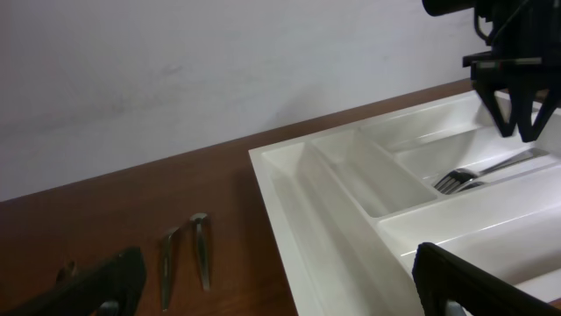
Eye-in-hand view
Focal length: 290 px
Q1. What depth does the camera see pixel (x=480, y=82) at?
A1. Estimated at 12.6 in.

Q2. What depth does the camera see pixel (x=24, y=233) at?
A2. Estimated at 17.9 in.

Q3. What depth does the camera see pixel (x=209, y=118) at?
A3. Estimated at 23.5 in.

Q4. What depth does the camera see pixel (x=329, y=286) at?
A4. Estimated at 11.0 in.

Q5. What depth does the camera see pixel (x=456, y=128) at?
A5. Estimated at 19.5 in.

